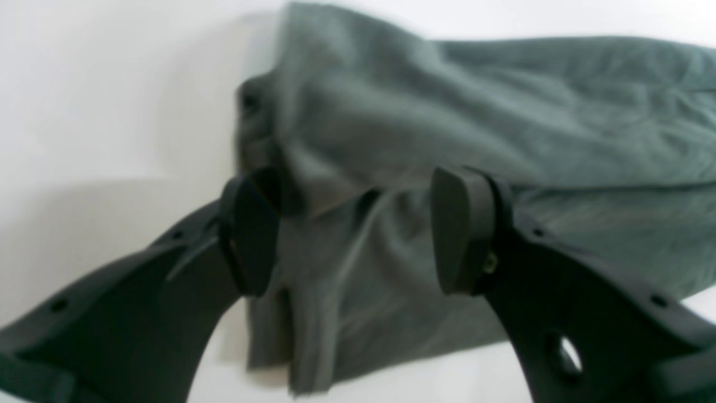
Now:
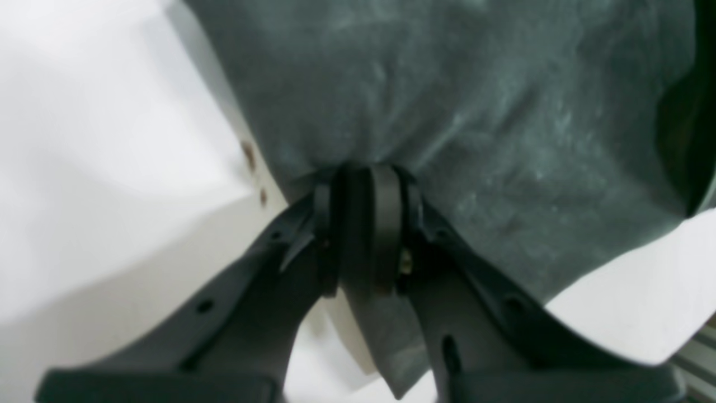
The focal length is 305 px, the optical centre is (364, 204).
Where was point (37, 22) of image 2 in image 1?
[479, 24]
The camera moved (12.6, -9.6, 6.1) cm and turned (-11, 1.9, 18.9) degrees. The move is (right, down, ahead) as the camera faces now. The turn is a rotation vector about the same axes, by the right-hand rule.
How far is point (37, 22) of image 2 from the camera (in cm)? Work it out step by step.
In image 1: (479, 24)
Lens distortion: too large to triangulate
Depth ≈ 9.6 cm
